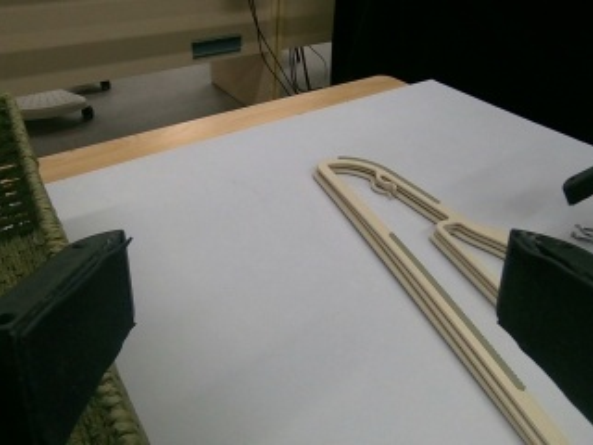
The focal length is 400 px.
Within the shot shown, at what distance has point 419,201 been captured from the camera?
413 mm

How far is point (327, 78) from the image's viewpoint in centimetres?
203.6

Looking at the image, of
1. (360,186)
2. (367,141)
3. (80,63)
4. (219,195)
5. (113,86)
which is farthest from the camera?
(113,86)

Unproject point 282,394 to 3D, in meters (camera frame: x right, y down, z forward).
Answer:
(-0.009, 0.107, 0.250)

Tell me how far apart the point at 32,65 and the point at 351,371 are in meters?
1.376

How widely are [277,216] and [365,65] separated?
48.07 inches

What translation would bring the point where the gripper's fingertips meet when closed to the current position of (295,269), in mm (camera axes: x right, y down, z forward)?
(-4, 31, 219)

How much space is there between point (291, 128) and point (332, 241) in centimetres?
21.7

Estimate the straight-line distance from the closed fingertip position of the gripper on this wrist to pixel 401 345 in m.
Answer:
0.200

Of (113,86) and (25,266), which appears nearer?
(25,266)

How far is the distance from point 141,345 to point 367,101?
1.591ft

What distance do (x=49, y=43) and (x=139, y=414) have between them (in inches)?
52.43

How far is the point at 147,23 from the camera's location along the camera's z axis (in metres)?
1.320

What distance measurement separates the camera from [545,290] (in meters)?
0.082

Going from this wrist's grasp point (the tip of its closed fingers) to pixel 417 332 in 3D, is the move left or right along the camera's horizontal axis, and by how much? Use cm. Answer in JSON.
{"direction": "right", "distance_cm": 8.4}

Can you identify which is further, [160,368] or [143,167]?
[143,167]

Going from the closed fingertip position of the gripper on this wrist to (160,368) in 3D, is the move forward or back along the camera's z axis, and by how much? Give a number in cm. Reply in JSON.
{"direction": "forward", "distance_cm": 14.1}

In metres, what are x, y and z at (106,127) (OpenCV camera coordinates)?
(-0.831, -0.418, 1.707)

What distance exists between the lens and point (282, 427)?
9.21 inches

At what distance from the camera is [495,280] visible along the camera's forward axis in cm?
33.3

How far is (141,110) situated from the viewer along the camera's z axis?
1842 mm

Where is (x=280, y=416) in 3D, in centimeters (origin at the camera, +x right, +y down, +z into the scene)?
(-1.0, 11.6, 23.9)

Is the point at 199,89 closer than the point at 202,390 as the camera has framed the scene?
No

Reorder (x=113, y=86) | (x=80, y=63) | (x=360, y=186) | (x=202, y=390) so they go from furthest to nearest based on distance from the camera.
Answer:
(x=113, y=86) → (x=80, y=63) → (x=360, y=186) → (x=202, y=390)

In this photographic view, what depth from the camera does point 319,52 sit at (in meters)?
2.049

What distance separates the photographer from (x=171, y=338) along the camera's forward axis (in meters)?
0.272

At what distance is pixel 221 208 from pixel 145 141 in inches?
7.74
